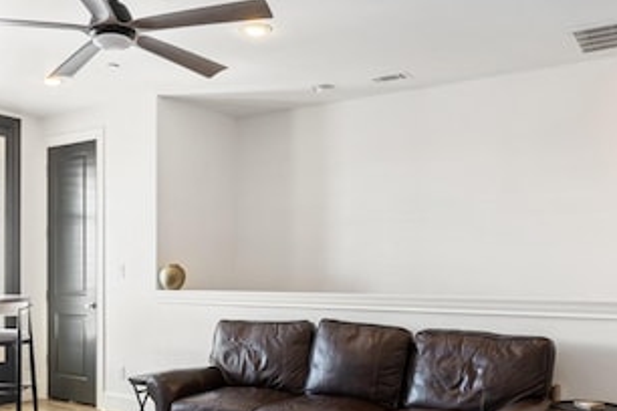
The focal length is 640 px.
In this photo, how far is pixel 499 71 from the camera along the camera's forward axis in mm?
4988

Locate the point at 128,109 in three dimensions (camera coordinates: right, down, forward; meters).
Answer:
(-1.54, -0.80, 5.40)

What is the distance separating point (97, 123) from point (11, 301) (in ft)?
6.31

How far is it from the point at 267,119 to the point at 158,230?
5.12 feet

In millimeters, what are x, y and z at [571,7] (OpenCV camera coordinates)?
(1400, -1049, 3810)

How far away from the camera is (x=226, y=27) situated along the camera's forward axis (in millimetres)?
3908

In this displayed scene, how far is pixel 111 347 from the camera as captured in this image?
525cm

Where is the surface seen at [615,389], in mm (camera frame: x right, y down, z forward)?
(1638, 1007, 3540)

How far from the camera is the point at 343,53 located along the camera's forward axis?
4.47 metres

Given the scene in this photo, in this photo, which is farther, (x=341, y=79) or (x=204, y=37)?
(x=341, y=79)

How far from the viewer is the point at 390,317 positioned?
414 centimetres

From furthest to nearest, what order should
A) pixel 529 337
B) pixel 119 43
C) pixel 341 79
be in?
pixel 341 79
pixel 529 337
pixel 119 43

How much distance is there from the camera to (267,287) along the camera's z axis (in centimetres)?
583

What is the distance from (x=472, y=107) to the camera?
5186mm

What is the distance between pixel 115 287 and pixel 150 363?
75 cm

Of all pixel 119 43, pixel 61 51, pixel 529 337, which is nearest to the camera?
pixel 119 43

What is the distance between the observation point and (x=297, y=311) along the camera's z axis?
4.47 m

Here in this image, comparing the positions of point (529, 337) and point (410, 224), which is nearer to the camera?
point (529, 337)

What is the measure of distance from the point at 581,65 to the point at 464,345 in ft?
7.67

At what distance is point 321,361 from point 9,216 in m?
3.42

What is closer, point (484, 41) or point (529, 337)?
point (529, 337)

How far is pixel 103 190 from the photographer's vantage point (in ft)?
17.8

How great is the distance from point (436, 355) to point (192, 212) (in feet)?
8.80
